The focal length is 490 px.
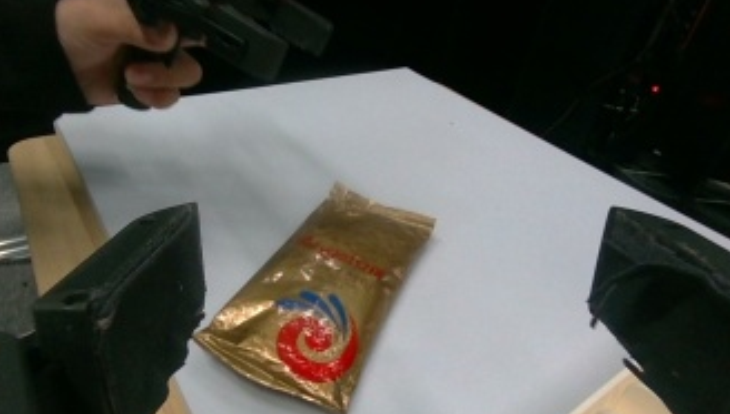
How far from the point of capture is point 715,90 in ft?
5.85

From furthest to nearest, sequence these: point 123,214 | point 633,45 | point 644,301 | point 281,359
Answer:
point 633,45 → point 123,214 → point 281,359 → point 644,301

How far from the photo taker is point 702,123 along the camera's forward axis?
1.83 m

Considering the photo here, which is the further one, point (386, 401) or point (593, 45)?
point (593, 45)

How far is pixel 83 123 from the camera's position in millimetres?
494

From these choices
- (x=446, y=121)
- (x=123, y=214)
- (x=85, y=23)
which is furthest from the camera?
(x=446, y=121)

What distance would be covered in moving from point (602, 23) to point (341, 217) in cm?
135.2

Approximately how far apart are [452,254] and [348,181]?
0.13 meters

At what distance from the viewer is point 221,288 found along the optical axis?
1.090ft

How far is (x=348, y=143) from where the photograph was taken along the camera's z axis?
537 millimetres

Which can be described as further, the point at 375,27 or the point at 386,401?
the point at 375,27

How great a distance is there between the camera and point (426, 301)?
0.35 metres

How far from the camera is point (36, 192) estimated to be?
41.9 cm

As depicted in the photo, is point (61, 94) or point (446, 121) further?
point (446, 121)

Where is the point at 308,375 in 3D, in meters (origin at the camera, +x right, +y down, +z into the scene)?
(-0.031, 0.092, 0.264)

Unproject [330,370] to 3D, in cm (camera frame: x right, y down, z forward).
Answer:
(-1.9, 9.2, 26.9)

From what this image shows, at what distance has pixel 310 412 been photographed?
26.5cm

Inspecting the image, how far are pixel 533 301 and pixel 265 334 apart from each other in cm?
20.3

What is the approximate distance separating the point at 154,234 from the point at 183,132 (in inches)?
18.66

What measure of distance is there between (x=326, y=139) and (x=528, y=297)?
0.28 metres

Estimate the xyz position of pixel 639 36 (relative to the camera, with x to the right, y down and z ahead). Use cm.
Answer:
(92.5, -57.3, 165.4)

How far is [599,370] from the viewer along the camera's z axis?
12.52 inches
